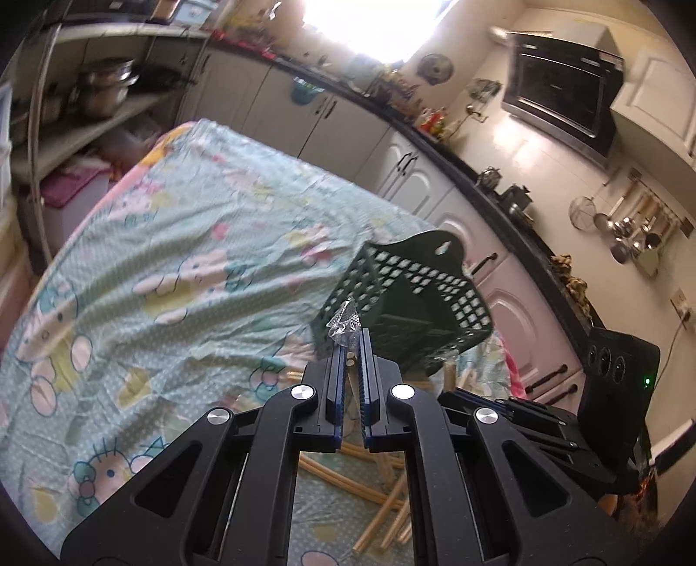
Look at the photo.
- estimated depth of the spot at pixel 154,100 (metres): 0.760
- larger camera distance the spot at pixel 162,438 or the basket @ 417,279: basket @ 417,279
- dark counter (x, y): 433,149
